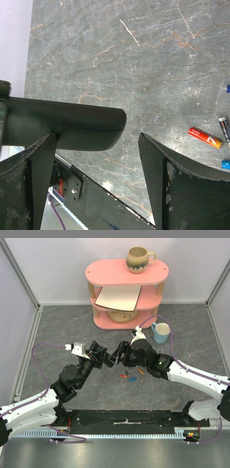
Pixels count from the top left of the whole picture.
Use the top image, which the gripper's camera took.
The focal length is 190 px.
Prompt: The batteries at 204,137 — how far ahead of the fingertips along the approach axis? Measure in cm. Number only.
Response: 5.4

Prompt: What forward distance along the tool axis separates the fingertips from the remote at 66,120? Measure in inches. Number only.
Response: 0.4

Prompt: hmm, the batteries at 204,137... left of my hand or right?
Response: right

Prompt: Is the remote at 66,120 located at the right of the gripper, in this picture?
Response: no

